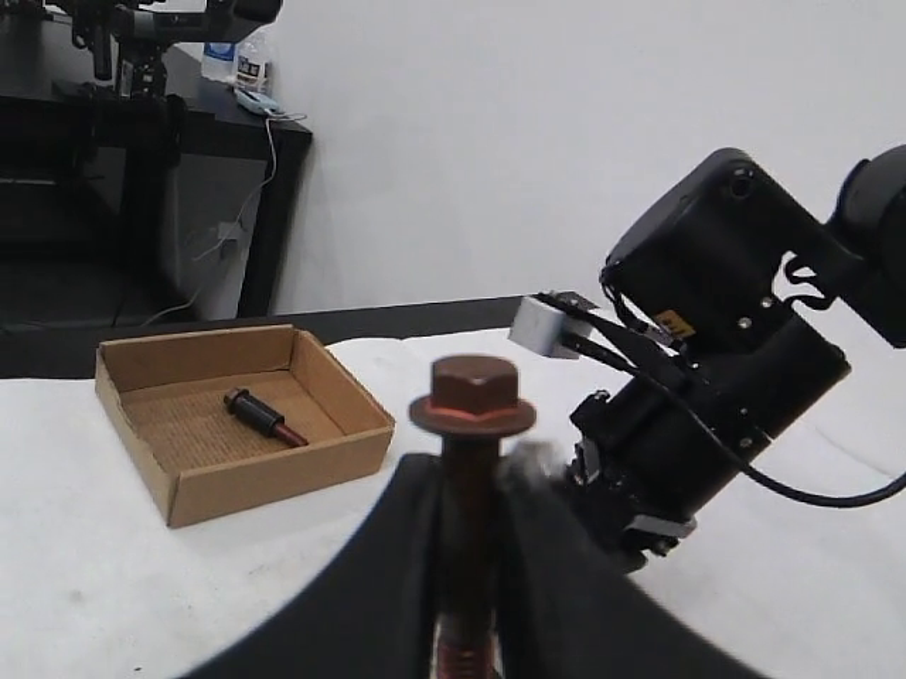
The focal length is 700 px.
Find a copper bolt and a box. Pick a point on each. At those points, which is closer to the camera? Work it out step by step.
Copper bolt: pixel (467, 426), depth ≈ 9.9 cm
Box: pixel (271, 474), depth ≈ 43.8 cm
Compare the depths: 9.9 < 43.8
Closer to the camera: copper bolt
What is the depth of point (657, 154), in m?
0.85
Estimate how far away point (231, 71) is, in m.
1.53
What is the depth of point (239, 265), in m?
1.62
